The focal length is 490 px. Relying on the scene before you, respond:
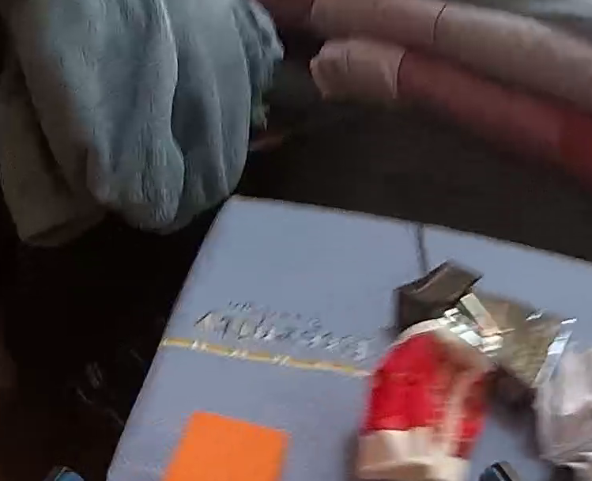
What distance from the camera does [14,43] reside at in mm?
326

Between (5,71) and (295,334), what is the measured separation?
0.341 m

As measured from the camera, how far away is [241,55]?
0.524 meters

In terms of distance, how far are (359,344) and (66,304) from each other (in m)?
0.543

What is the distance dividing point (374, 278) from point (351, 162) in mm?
397

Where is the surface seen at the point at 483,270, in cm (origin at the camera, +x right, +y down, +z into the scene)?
(12.8, 1.7, 31.7)

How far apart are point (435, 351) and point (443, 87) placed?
44.6 cm

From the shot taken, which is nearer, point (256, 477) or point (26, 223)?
point (256, 477)

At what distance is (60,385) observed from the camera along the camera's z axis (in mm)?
768

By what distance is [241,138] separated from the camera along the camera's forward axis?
53.8 centimetres

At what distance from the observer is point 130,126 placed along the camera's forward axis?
38.7 cm

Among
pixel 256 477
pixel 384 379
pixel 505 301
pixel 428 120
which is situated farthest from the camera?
pixel 428 120

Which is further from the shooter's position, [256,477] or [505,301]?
[505,301]

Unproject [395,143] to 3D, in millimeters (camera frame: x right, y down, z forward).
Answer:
(128, -128, 616)

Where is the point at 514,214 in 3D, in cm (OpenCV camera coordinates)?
(25.7, -3.8, 53.6)

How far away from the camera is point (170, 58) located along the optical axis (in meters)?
0.410

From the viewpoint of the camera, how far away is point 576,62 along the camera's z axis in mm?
443

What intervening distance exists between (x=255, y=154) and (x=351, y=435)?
1.576 ft

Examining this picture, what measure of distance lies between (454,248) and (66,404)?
73.6 centimetres

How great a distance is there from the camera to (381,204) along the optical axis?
65.5 centimetres

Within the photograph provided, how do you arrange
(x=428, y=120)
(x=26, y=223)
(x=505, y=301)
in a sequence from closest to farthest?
1. (x=505, y=301)
2. (x=26, y=223)
3. (x=428, y=120)

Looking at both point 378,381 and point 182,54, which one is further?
point 182,54

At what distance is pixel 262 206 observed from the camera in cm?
35.3
